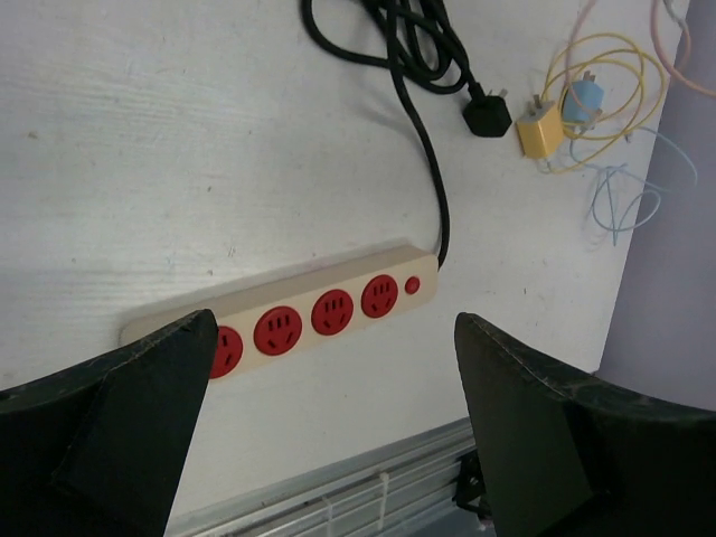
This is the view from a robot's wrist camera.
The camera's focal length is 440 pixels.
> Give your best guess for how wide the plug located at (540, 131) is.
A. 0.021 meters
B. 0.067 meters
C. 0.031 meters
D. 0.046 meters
D
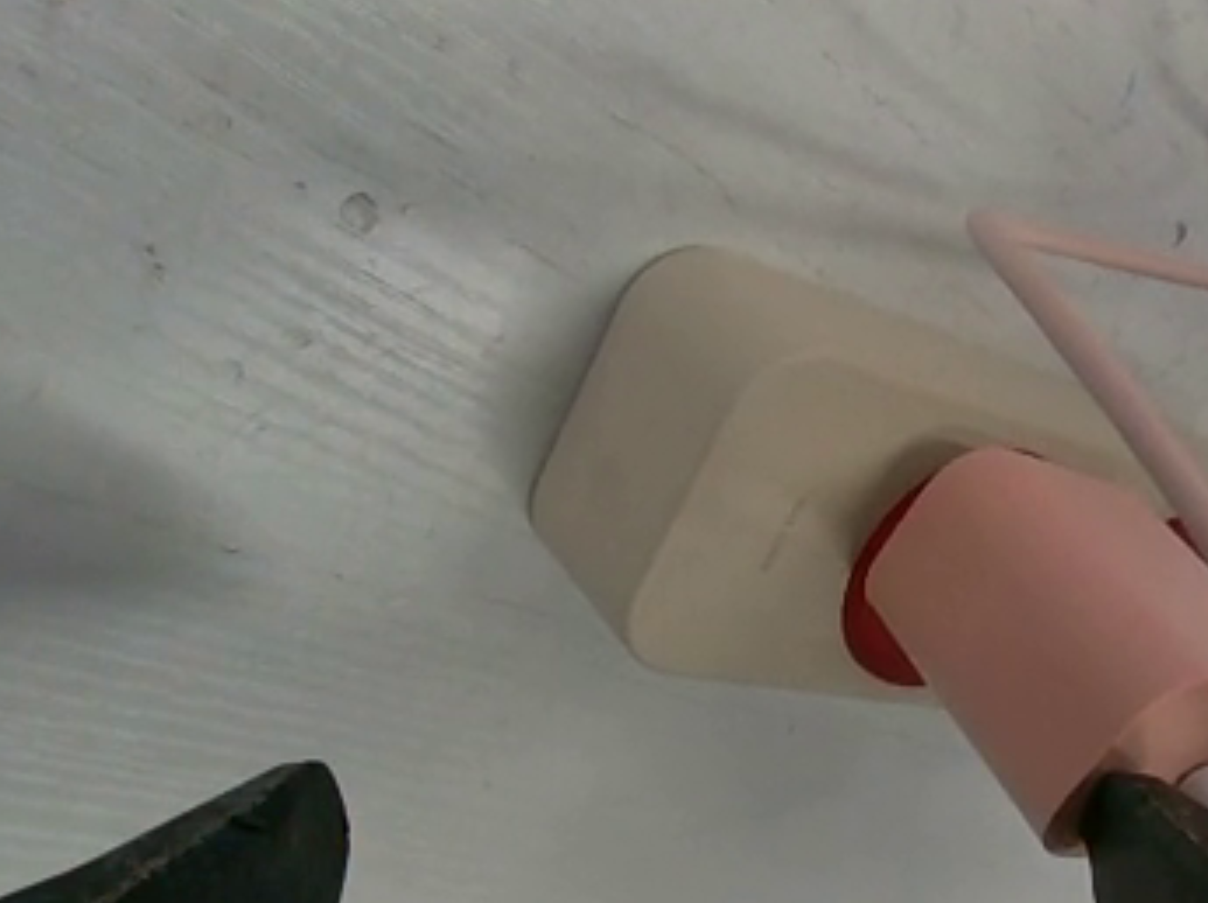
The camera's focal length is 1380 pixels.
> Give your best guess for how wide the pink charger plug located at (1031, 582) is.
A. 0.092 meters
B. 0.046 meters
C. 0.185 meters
B
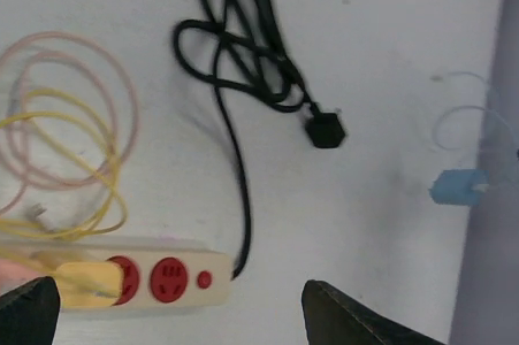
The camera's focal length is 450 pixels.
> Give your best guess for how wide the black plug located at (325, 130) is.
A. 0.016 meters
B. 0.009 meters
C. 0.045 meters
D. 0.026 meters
C
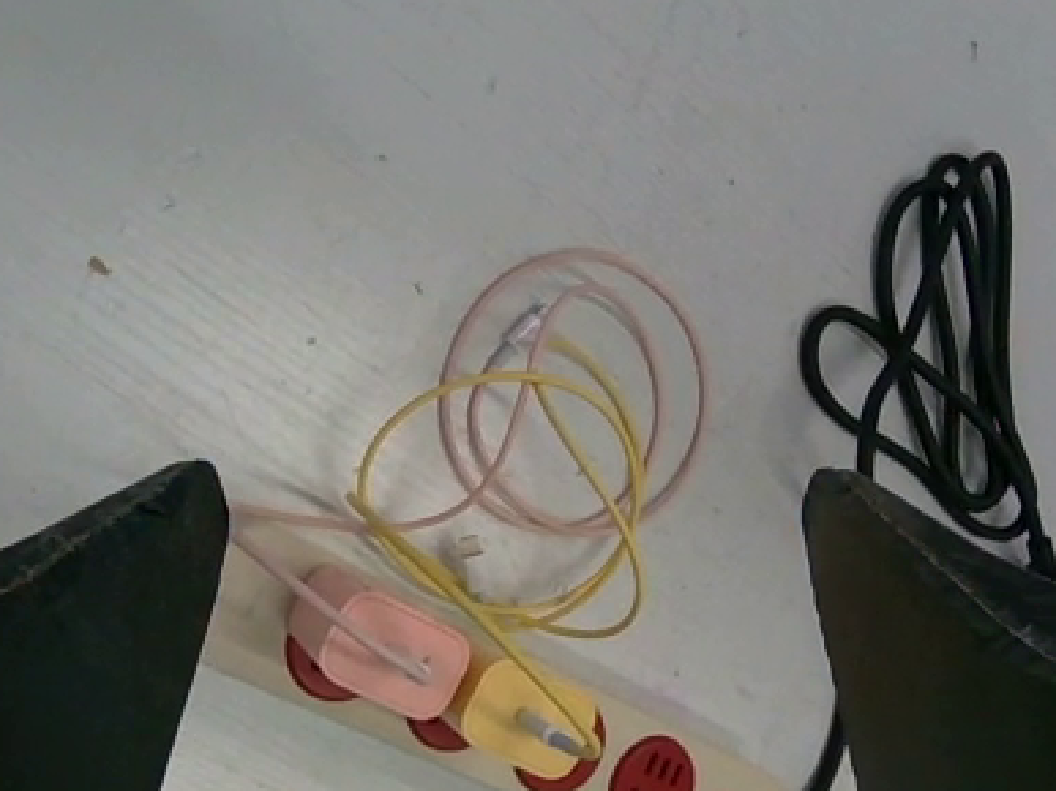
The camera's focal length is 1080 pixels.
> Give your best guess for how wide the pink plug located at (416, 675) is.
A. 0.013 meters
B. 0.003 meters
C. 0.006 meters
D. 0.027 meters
D
